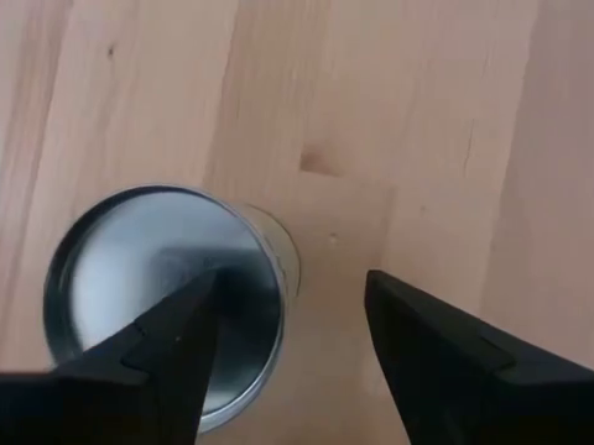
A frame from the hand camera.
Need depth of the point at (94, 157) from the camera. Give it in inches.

8.1 in

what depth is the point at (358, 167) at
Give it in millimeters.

198 mm

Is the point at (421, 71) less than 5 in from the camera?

no

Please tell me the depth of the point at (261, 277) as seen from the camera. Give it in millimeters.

105 mm

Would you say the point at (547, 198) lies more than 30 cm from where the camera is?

no

